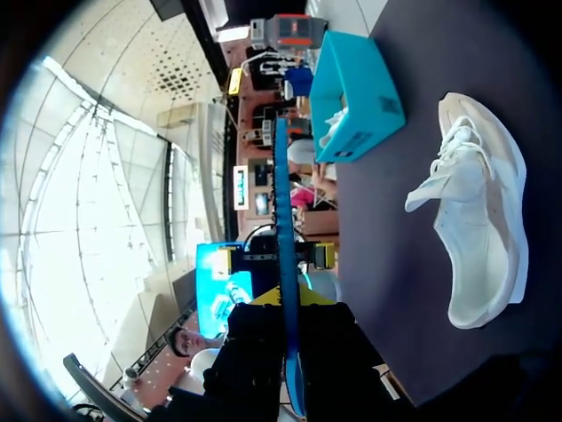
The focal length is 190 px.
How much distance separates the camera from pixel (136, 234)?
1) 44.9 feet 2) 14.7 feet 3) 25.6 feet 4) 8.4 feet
2
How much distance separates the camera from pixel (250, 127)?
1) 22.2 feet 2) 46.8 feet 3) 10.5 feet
1
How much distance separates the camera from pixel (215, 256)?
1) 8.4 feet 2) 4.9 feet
2
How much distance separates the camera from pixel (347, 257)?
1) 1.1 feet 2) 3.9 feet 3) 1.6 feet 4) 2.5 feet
4
